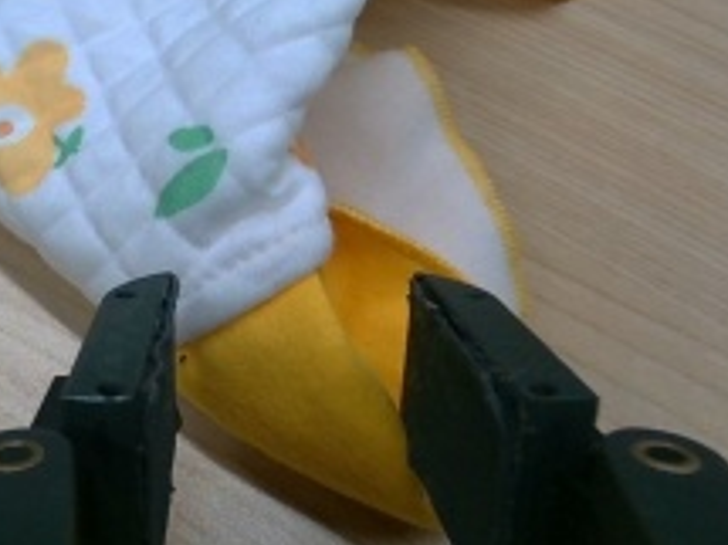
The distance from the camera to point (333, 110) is 0.155 m.
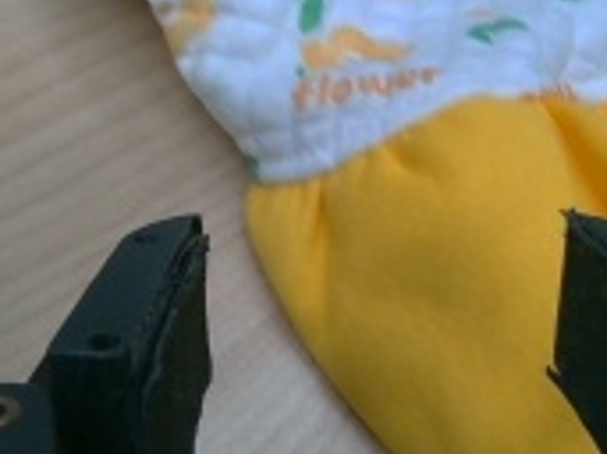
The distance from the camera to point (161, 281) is 0.084 m.
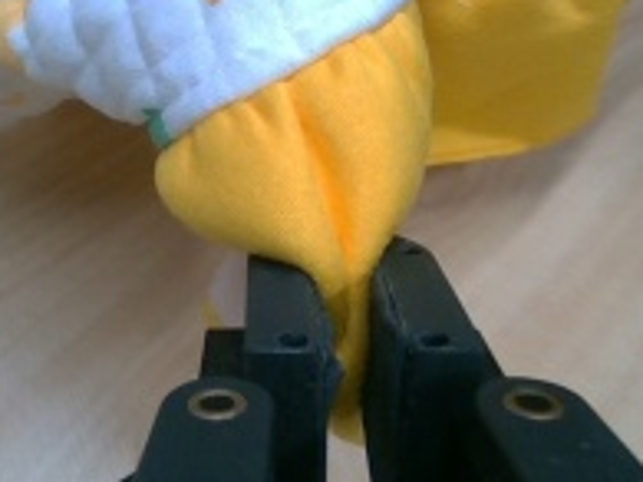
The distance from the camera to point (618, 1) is 0.185 m.
